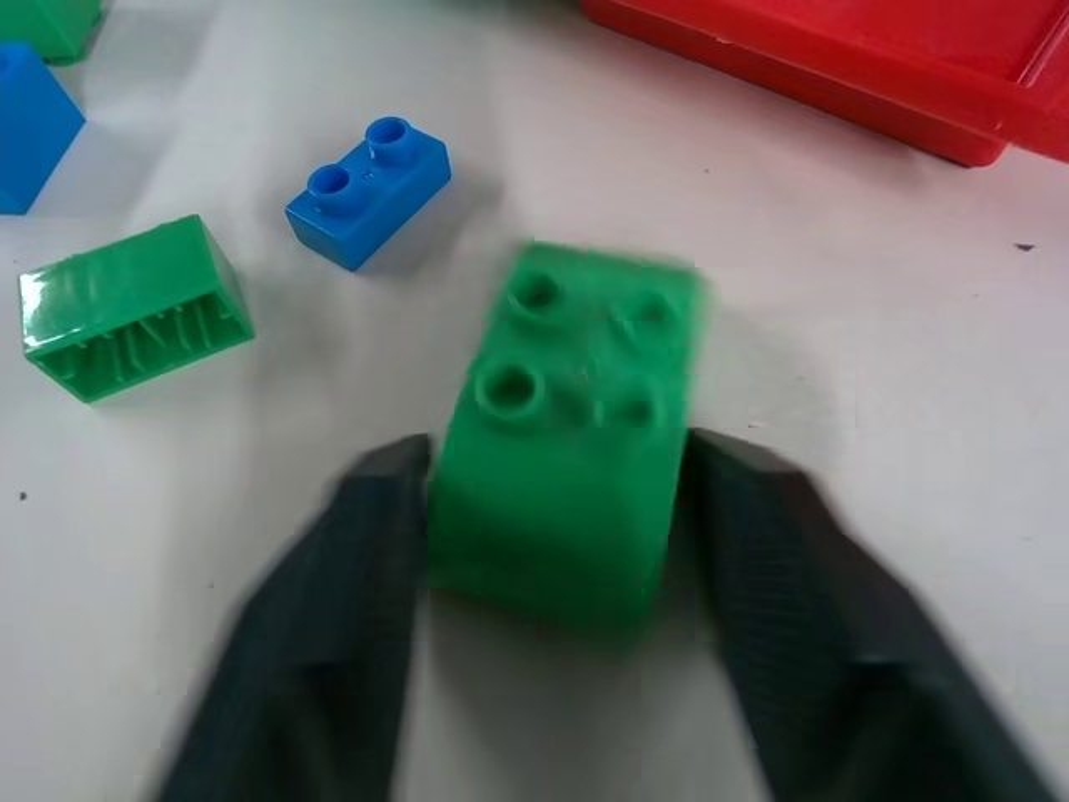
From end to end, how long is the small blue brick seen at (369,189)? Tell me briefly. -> Around 1.4 inches, longest side.
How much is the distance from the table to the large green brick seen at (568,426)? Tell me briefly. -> roughly 3.2 inches
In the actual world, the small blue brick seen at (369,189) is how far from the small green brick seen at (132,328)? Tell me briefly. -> I'd say 2.1 inches.
